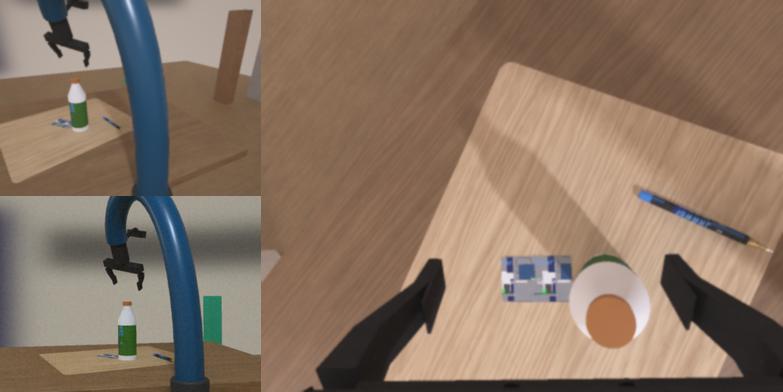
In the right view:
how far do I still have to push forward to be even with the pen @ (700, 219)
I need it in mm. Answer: 188 millimetres
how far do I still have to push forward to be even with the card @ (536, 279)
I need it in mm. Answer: 194 millimetres
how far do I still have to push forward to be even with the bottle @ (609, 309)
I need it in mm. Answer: 24 millimetres
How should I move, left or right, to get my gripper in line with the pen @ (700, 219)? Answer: right
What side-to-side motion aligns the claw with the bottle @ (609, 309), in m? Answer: 0.038 metres to the right
